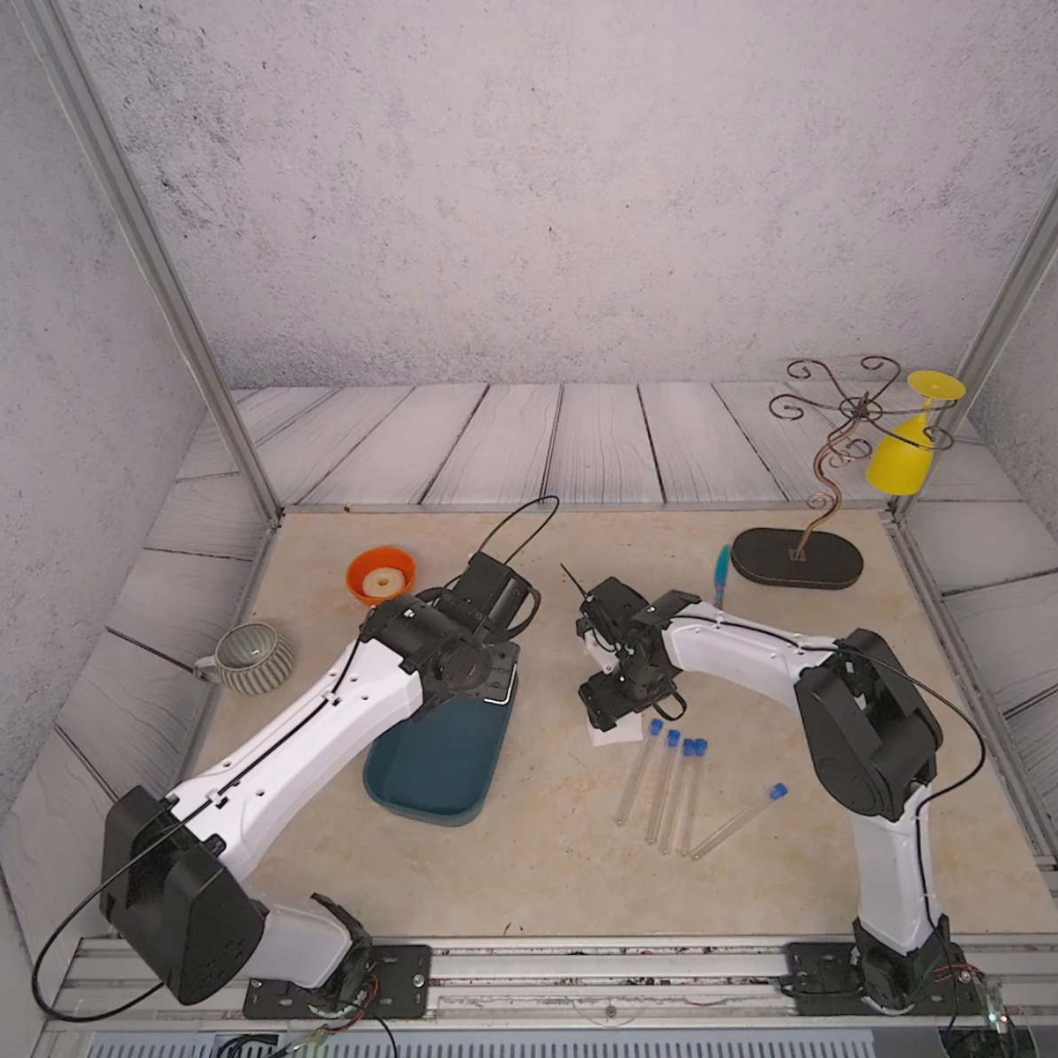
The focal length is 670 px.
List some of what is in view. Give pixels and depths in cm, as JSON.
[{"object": "black metal cup stand", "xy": [858, 416], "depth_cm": 91.9}, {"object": "yellow plastic goblet", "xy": [899, 463], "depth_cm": 98.8}]
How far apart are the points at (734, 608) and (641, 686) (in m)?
0.342
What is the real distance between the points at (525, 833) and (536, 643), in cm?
29.6
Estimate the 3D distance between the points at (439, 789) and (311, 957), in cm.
30.2
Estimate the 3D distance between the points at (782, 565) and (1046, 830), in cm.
50.4
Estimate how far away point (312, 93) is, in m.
0.779
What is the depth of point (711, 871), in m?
0.825
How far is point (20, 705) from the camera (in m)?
0.680
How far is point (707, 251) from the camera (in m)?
0.920
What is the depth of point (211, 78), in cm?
76.8
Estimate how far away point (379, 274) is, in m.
0.948
